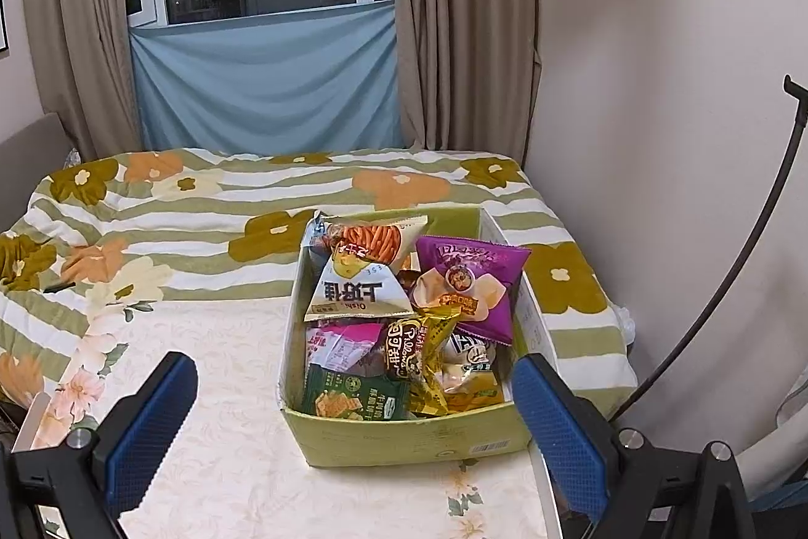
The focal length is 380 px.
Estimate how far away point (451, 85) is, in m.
1.44
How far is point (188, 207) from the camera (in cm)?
113.8
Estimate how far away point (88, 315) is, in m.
0.81
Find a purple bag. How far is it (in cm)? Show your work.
Location: (465, 272)
Edges: (419, 277), (509, 295)
Size in pixels = √((509 − 419)² + (295 − 277)²) = 92 px
Physical size ≈ 9.3 cm
Distance = focal length × physical size ÷ size in pixels = 380 × 9.3 ÷ 92 = 38.4 cm
